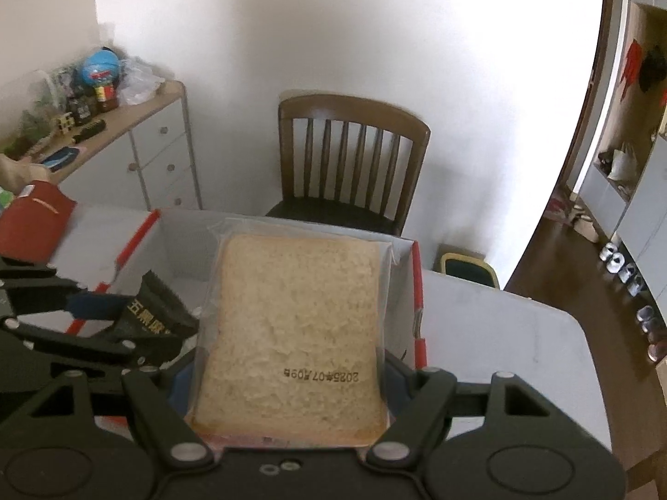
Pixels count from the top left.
Query: What depth does the camera see the bread seen at x=292, y=362 at, in inches? No need to be exact.
Result: 5
Query: Estimate the bread seen at x=292, y=362's real width, not how big it looks in the image. Answer in inches. No need to be exact.
Result: 2
